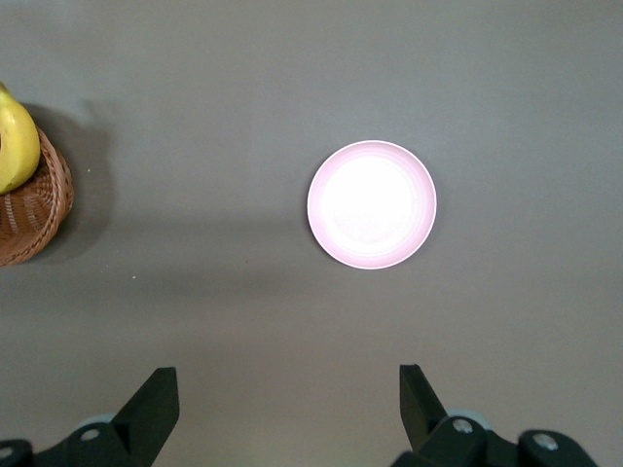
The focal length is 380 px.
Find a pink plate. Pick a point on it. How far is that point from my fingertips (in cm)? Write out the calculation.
Where the fingertips would meet: at (289, 372), depth ≈ 16.4 cm
Pink plate: at (373, 197), depth ≈ 58.6 cm
Forward = object depth - fingertip depth = 58.6 - 16.4 = 42.2 cm
Right of the fingertips ≈ 10.3 cm
Down from the fingertips ≈ -11.9 cm
Straight-line distance = √(forward² + right² + down²) = √(42.2² + 10.3² + (-11.9)²) = 45.0 cm
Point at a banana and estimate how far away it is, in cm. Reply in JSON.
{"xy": [20, 150], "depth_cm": 49.2}
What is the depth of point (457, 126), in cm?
57.5
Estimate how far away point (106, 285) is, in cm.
61.7
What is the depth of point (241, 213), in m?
0.598
